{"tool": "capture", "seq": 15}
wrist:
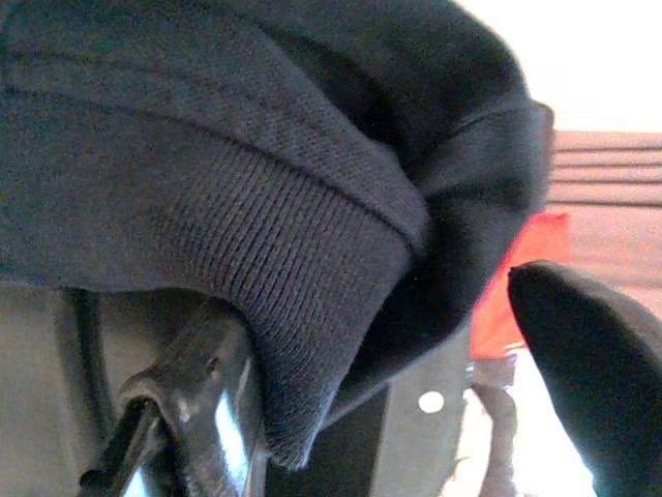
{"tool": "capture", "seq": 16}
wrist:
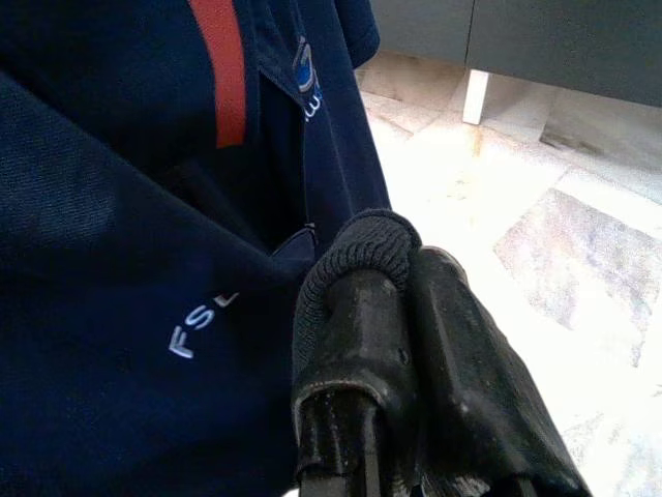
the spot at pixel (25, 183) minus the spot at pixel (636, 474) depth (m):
-0.53
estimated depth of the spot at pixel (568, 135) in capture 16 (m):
0.96
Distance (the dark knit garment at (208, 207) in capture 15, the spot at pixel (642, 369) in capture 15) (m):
0.08
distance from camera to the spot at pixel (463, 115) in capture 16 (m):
1.01
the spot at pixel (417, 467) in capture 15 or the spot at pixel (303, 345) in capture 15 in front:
spot at pixel (303, 345) in capture 15
